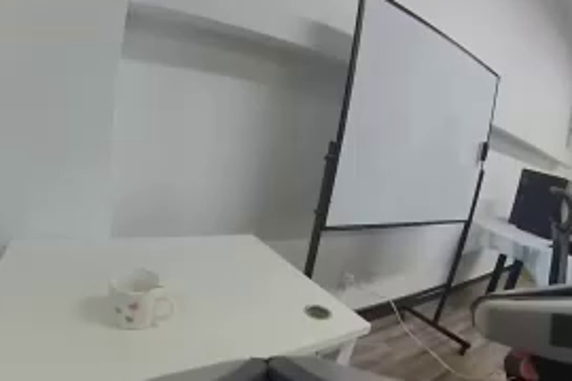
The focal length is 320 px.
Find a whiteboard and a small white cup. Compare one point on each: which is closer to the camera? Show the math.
Whiteboard: pixel (416, 119), depth ≈ 124.7 cm
Small white cup: pixel (138, 297), depth ≈ 55.3 cm
Comparison: 55.3 < 124.7
Answer: small white cup
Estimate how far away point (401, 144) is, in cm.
124.1
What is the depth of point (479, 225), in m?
2.019
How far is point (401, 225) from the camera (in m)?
1.397
